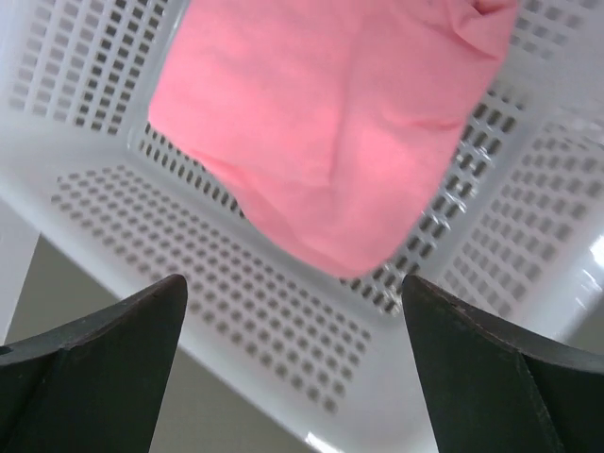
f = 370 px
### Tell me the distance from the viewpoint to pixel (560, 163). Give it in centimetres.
Pixel (560, 163) is at a depth of 18.7 cm.

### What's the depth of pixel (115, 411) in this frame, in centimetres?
The distance from the camera to pixel (115, 411) is 9.2 cm.

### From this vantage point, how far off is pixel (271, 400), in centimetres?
Pixel (271, 400) lies at roughly 18.8 cm from the camera.

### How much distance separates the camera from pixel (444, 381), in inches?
Measured from the camera, pixel (444, 381) is 4.2 in away.

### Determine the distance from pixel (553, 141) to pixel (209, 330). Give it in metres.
From pixel (553, 141) to pixel (209, 330) it is 0.217 m.

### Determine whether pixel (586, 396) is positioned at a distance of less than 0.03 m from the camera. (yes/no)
no

